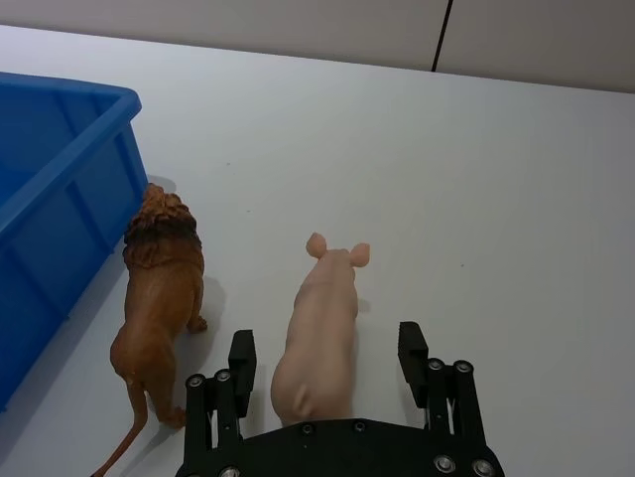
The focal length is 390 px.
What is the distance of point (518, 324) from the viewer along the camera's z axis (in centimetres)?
22.1

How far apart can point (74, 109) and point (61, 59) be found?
0.815ft

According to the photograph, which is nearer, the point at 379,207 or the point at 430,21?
the point at 379,207

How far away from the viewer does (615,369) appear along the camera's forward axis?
203 millimetres

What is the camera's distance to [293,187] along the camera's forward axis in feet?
0.974

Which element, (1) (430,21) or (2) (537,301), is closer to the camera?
(2) (537,301)

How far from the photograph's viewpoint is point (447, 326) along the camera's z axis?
21.8 centimetres

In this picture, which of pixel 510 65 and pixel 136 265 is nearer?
pixel 136 265

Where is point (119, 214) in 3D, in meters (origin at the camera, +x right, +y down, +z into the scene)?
(-0.122, -0.015, 0.241)

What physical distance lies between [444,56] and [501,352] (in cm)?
35.8

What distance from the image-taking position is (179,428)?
0.568ft

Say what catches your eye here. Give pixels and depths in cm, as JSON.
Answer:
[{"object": "pink pig doll", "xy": [323, 329], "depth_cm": 16.1}]

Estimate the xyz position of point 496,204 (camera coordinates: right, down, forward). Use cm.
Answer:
(13.6, -2.6, 29.3)

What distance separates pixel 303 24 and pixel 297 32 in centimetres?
1.1

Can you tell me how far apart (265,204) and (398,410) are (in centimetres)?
16.4

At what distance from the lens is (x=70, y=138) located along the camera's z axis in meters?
0.256

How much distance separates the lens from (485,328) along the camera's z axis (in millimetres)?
218

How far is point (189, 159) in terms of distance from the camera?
0.314 meters
